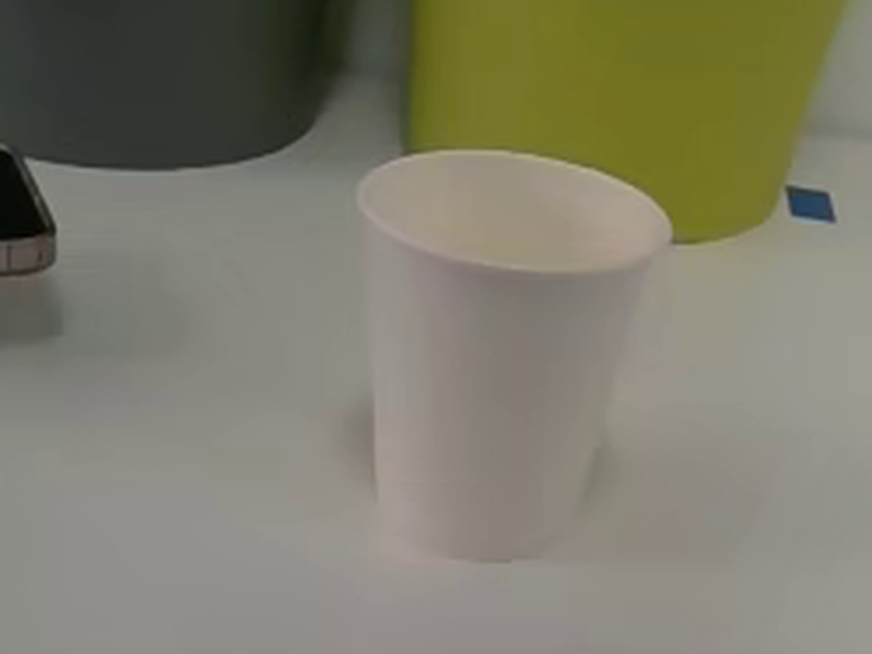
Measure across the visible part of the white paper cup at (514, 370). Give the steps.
True size ≈ 9.9 cm
Endpoints: (514, 155), (514, 557)
Size in the image = 557 - 155 = 402 px
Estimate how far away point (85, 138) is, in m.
0.528
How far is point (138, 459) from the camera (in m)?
0.360
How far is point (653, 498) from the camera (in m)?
0.371
